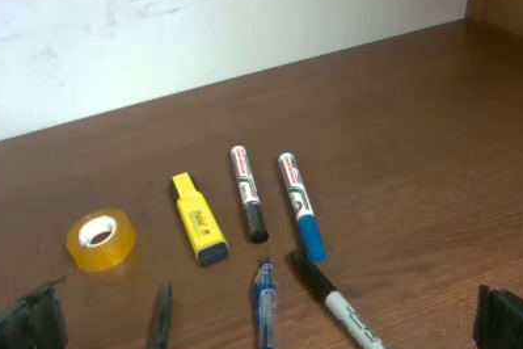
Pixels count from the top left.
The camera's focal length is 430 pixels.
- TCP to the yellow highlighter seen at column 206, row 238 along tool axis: 21 cm
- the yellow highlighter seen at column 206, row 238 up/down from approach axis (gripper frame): down: 13 cm
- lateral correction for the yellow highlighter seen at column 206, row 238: left
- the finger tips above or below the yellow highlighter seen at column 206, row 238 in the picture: below
